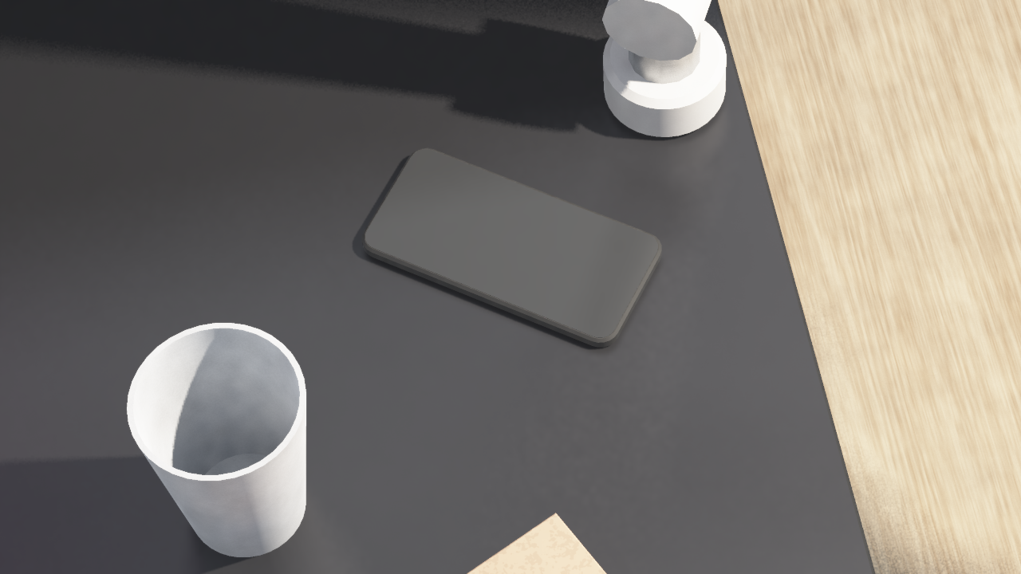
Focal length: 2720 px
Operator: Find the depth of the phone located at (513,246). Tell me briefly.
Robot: The z-distance from the camera to the phone located at (513,246) is 1.47 m.
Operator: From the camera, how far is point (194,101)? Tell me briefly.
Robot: Along the camera's viewing axis, point (194,101) is 1.54 m out.
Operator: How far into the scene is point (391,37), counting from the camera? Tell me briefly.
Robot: The camera sees point (391,37) at a depth of 1.56 m.
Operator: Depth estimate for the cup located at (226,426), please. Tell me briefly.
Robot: The cup located at (226,426) is at a depth of 1.40 m.
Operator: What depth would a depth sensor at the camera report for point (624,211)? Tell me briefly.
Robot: Looking through the camera, point (624,211) is about 1.49 m away.
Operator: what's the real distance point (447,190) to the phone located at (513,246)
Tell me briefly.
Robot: Measured point to point, point (447,190) and the phone located at (513,246) are 0.05 m apart.
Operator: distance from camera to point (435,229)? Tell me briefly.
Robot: The z-distance from the camera to point (435,229) is 1.48 m.
